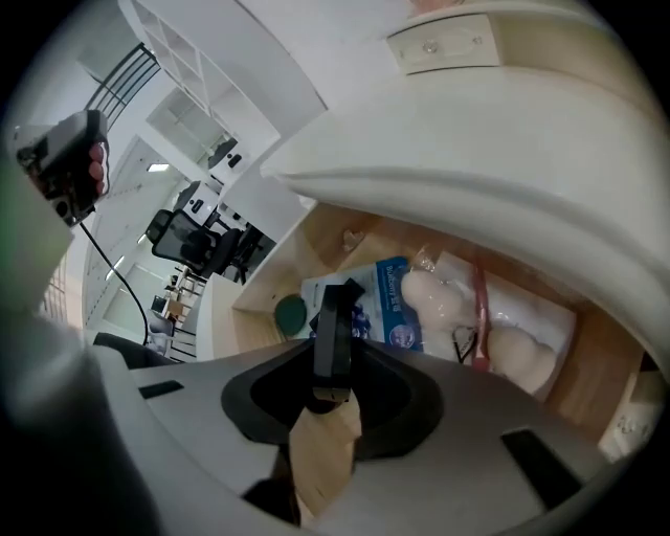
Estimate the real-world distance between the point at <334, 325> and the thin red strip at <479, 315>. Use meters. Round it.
0.13 m.

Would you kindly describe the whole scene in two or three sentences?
A wide-angle, tilted view looks past a grey and black gripper into an open drawer under a curved white top. Inside the drawer are a blue-and-white printed packet, a dark green round object, a red strip and some pale rounded items in clear wrapping. Behind it is a bright white room with a black office chair, desks and shelving.

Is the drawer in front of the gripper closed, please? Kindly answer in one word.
No

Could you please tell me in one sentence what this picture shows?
A gripper is held in front of an open wooden drawer containing several packaged items, with an office-like room tilted in the background.

